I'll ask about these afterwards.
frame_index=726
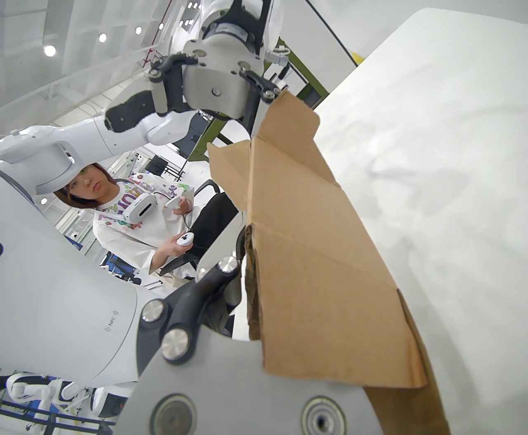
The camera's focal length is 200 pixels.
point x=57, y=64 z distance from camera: 142.6in.
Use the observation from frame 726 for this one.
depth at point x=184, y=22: 208.6in.
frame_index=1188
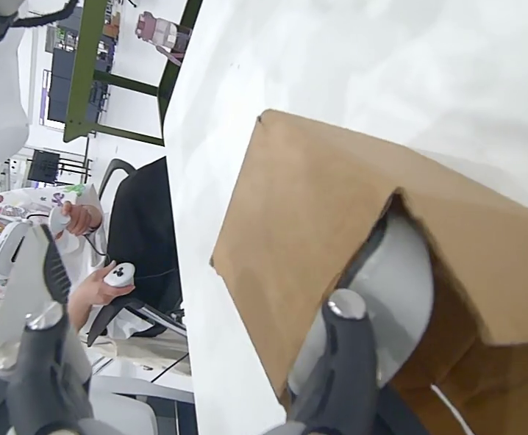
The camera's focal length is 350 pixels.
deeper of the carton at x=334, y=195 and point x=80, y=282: Point x=80, y=282.
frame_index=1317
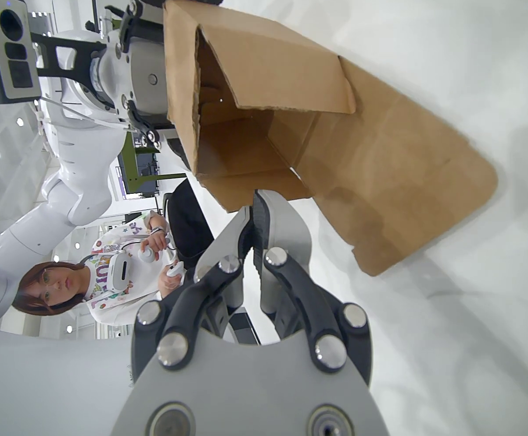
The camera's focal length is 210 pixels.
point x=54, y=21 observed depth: 143.7in.
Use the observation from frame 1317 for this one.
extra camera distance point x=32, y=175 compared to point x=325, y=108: 181.1in.
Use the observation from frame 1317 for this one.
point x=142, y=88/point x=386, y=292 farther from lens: Point x=142, y=88.
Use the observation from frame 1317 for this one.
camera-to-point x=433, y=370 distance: 4.2in.
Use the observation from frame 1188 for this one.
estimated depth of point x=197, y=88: 19.0in.
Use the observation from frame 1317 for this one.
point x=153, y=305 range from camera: 2.8in.
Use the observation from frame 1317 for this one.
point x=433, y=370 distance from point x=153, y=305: 5.6in.
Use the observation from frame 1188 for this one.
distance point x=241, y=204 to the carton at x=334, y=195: 2.4in.
